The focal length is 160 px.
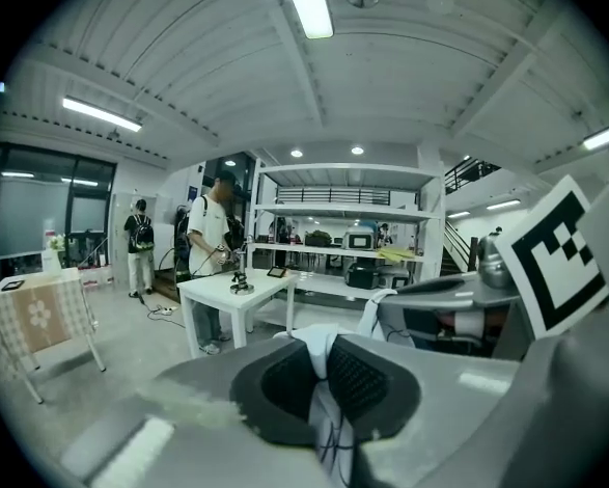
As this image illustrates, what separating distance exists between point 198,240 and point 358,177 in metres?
1.653

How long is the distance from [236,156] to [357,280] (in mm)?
6734

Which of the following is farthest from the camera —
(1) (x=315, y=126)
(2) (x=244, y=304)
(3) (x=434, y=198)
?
(1) (x=315, y=126)

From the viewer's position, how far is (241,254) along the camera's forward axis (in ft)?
2.934

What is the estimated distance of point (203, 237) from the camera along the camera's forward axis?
1.165 m

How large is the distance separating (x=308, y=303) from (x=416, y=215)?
1.718 metres

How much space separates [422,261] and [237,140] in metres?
3.128

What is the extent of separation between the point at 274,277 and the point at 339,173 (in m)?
1.252

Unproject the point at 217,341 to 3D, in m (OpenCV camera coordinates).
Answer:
(-0.912, 0.980, 1.345)

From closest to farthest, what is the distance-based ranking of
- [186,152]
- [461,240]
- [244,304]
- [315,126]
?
[244,304] → [315,126] → [186,152] → [461,240]

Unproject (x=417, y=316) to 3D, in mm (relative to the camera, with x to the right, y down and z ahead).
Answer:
(93, 59, 103)

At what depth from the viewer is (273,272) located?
1335mm

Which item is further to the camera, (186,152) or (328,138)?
(186,152)

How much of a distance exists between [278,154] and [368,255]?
708.5cm

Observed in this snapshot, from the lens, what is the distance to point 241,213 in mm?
6572

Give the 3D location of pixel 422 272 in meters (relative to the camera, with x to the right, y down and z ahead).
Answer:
(1.382, 0.324, 1.532)

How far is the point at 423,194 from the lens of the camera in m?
1.563

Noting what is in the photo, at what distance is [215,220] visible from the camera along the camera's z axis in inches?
49.48

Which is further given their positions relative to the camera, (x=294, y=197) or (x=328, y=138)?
(x=294, y=197)

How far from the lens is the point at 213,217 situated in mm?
1233

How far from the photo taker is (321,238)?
1748mm

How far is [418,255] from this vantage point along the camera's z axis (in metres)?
1.246
